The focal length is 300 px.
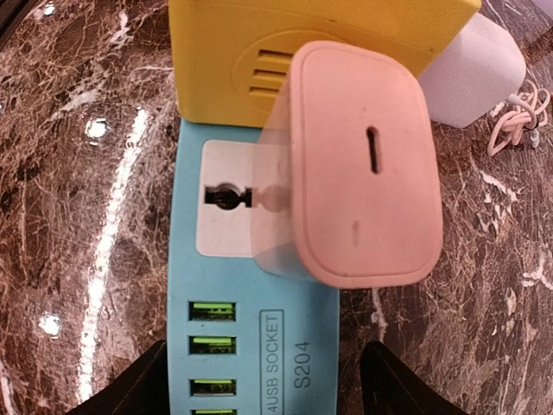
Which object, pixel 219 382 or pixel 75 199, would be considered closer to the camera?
pixel 219 382

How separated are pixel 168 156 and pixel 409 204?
3.83 inches

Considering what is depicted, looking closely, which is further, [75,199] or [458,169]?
[458,169]

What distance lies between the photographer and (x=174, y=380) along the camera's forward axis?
6.7 centimetres

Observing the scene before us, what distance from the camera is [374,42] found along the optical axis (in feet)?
0.17

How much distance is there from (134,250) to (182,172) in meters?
0.04

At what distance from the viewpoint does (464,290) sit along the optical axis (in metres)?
0.12

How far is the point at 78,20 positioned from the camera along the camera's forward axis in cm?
12.3

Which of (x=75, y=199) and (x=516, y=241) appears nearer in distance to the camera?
(x=75, y=199)

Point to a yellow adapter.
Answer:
(300, 41)

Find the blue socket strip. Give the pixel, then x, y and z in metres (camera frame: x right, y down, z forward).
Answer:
[251, 347], at (-0.004, 0.037, 0.073)

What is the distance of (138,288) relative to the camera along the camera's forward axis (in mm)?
101

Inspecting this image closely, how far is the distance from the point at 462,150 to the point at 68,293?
0.21 metres

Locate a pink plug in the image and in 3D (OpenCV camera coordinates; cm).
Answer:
(363, 165), at (1.4, -0.6, 4.3)

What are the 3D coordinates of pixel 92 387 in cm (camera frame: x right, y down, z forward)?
(-6.9, 7.0, 8.8)

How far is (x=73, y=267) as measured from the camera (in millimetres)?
98

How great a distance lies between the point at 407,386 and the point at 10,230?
0.16 metres

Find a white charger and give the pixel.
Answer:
(479, 73)

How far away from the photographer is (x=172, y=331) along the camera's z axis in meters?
0.07

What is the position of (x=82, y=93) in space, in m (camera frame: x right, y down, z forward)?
(-0.088, -0.054, 0.114)

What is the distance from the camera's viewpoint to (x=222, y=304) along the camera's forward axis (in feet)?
0.25
